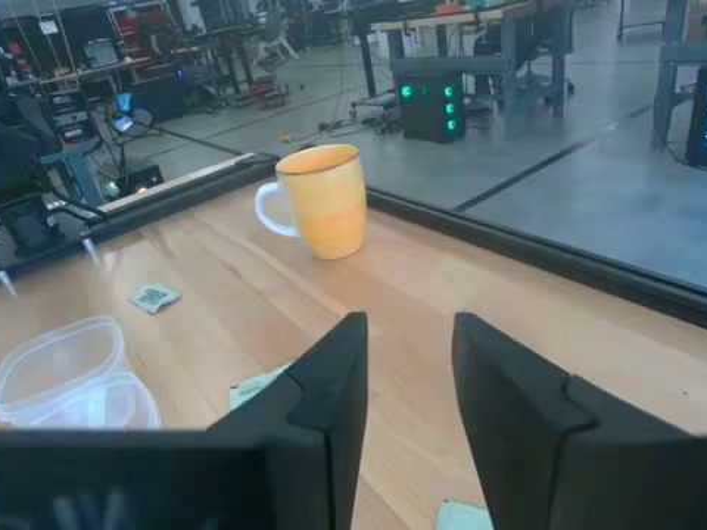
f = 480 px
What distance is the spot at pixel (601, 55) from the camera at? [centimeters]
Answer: It's roughly 322.1 cm from the lens.
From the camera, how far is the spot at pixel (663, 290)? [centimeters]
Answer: About 35.4 cm from the camera.
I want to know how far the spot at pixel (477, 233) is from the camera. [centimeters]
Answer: Maybe 49.2 cm.
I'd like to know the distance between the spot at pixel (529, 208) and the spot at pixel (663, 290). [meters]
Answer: Around 2.547 m.
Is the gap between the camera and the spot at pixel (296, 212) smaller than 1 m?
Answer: Yes
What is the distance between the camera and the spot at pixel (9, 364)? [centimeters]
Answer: Looks like 34.8 cm.
